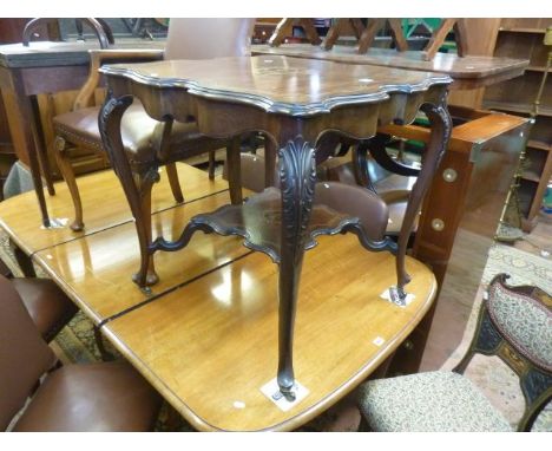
Judging from the image, how far is the chair seat cushion located at 132,134 from the upholstered chair located at 138,121 in metres? Round it.
Roughly 0.1 metres
I'd like the real length of the chair seat cushion located at 132,134, please. (Unit: metres) Round it.
Roughly 0.6 metres
